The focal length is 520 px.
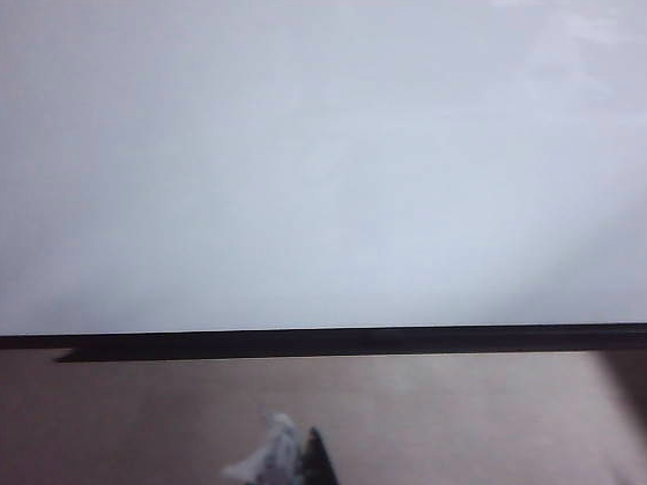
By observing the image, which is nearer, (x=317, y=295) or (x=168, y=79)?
(x=168, y=79)

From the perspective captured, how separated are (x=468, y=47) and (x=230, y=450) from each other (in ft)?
3.556

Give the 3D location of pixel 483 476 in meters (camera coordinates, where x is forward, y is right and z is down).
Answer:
(1.156, 0.355, 0.519)

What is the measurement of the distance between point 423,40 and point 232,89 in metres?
0.155

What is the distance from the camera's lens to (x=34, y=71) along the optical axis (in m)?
0.421

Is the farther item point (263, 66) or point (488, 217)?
point (488, 217)

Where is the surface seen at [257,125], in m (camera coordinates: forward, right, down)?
(0.436, -0.055, -0.097)

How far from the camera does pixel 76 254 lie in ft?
1.619

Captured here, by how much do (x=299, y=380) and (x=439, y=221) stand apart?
3.456ft

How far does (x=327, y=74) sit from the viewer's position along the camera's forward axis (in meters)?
0.416

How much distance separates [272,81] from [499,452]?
3.595 ft

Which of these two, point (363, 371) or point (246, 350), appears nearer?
point (246, 350)

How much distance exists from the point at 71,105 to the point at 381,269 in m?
0.297

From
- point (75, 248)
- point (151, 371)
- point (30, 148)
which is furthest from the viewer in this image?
point (151, 371)

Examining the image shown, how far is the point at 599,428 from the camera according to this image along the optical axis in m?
1.255

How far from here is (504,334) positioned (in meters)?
0.518

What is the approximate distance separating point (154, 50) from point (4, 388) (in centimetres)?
132.0

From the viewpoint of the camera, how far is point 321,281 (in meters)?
0.502

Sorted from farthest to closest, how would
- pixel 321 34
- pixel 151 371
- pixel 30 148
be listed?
pixel 151 371 > pixel 30 148 > pixel 321 34

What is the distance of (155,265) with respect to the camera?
49.8 cm

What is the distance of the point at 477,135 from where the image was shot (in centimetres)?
43.5

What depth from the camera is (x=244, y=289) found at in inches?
19.97

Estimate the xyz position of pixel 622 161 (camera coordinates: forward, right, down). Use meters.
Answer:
(0.444, 0.259, -0.071)
